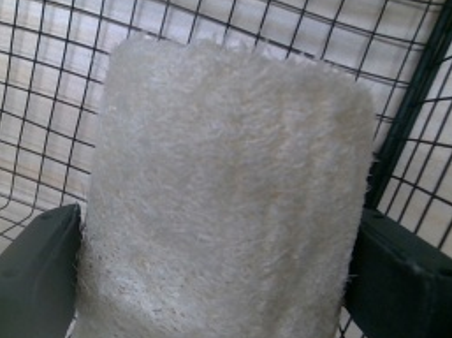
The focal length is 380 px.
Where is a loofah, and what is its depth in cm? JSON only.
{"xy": [233, 155], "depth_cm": 6.4}
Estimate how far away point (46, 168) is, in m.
0.178
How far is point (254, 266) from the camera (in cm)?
6.8
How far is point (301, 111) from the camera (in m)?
0.063
